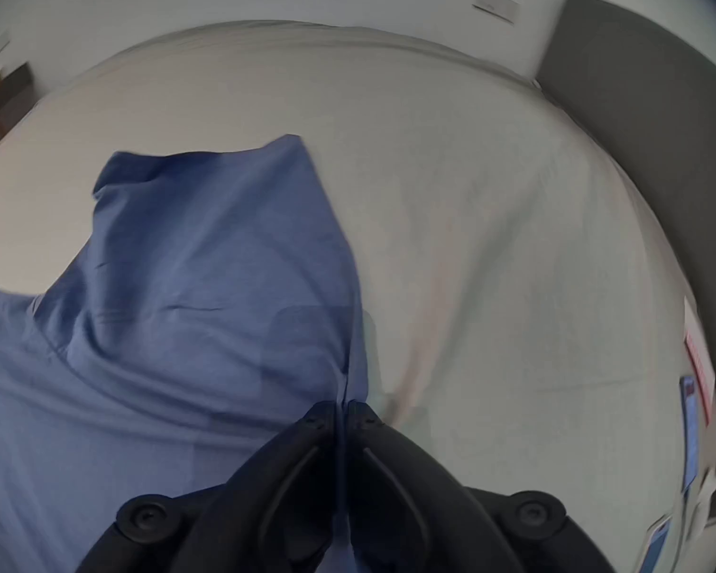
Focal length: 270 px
real distance the point at (170, 126) to the point at (436, 446) (centimeters) = 33.9
est. distance the point at (191, 423) to the point at (317, 383) (centimeters) = 6.5
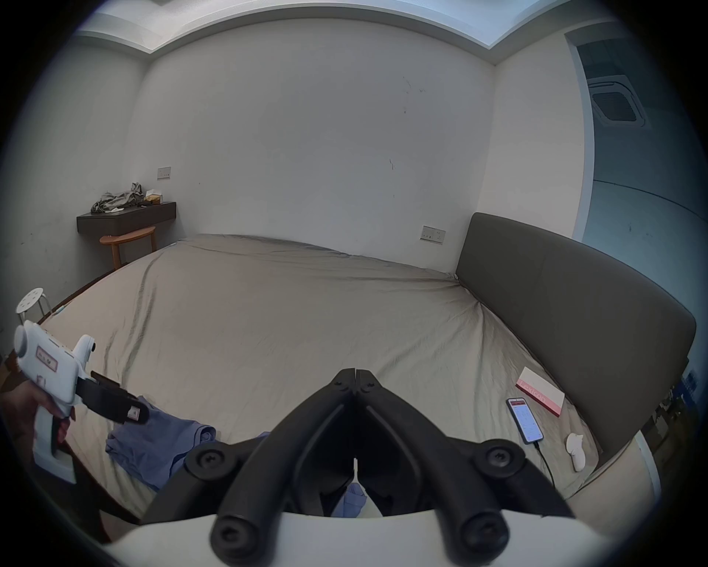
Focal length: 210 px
real distance the point at (346, 214) to the point at (270, 422) (centimeters) = 124.6
est. distance the point at (300, 310) to the point at (403, 147) (centimeters) = 118.8
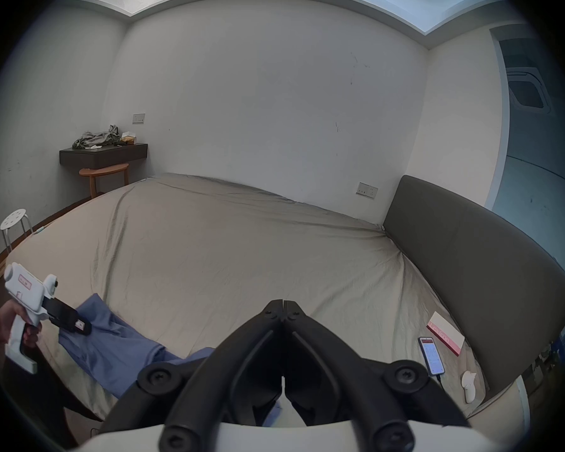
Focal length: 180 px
real distance the point at (264, 284) to the point at (163, 98) (centimeters) = 175.1
est. distance the point at (320, 319) to the point at (356, 224) (centimeters) = 98.4
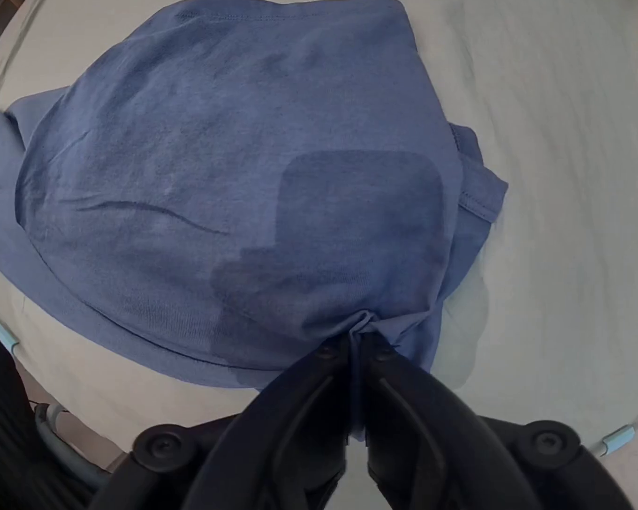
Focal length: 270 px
real distance the point at (481, 11) to the point at (545, 26) (centimeters) = 6.1
est. distance the point at (540, 23) to the point at (385, 395) (centimeters) = 25.2
